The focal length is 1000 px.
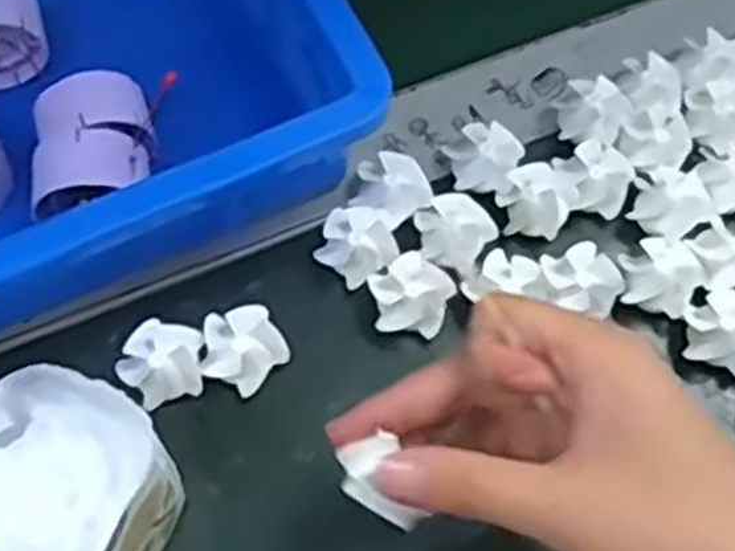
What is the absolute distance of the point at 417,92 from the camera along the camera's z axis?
46.4 cm

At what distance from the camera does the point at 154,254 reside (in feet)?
1.388

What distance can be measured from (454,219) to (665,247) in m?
0.089

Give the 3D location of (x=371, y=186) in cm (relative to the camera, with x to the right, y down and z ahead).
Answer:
(0.2, -3.8, 42.7)

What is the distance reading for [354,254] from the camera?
0.415 meters

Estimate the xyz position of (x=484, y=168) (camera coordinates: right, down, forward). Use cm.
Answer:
(5.0, -4.6, 43.3)

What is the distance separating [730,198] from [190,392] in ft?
0.789

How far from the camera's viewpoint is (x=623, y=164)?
432 mm

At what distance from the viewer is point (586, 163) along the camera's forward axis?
43.1 cm

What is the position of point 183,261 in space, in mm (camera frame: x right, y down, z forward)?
(-78, -6, 426)

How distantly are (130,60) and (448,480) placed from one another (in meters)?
0.262

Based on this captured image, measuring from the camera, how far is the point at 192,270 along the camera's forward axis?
0.427 m

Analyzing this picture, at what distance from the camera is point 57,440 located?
0.342m

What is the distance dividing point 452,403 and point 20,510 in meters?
0.144

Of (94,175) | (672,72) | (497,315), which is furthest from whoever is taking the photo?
(672,72)

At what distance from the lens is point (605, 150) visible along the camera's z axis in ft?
1.423

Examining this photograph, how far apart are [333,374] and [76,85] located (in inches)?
6.21

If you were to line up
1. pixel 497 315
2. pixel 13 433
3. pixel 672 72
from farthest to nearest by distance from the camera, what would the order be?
1. pixel 672 72
2. pixel 13 433
3. pixel 497 315

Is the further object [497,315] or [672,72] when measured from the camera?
[672,72]

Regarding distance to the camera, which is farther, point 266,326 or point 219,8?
point 219,8

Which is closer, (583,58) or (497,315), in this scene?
(497,315)

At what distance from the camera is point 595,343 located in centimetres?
30.6
